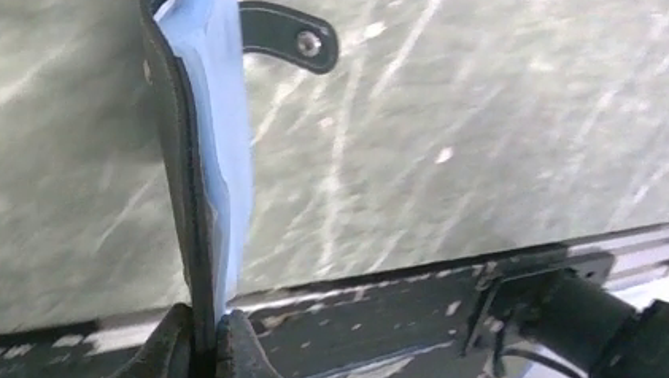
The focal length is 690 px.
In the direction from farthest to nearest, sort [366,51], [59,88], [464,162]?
[464,162]
[366,51]
[59,88]

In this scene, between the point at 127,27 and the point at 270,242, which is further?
the point at 270,242

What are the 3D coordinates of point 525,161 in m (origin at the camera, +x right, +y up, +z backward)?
(0.123, 0.017, -0.471)

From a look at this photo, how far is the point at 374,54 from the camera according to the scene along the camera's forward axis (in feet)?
1.08

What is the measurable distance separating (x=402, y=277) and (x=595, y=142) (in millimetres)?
196

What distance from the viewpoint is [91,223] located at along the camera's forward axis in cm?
25.7

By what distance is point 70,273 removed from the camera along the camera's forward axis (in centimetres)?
26.0

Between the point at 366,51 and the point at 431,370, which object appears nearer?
the point at 366,51

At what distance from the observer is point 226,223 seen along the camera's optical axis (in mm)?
130

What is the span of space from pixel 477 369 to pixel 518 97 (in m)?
0.23

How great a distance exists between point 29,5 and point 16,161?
5.3 centimetres

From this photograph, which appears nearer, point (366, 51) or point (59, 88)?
point (59, 88)

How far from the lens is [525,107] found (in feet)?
1.45

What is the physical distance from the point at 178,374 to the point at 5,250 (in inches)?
6.57

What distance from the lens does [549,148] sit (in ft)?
1.60

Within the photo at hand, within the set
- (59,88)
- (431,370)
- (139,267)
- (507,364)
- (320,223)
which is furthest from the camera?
(507,364)

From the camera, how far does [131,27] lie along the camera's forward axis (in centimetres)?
23.6

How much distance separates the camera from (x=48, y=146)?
0.759ft

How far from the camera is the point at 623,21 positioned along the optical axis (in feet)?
1.58

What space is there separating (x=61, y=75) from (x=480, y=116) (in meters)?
0.26

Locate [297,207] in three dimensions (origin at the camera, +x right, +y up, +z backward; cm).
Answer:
(-1.9, -0.9, -33.6)

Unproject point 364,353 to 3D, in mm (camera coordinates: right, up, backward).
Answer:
(18, -105, -437)

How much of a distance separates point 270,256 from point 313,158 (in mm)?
53
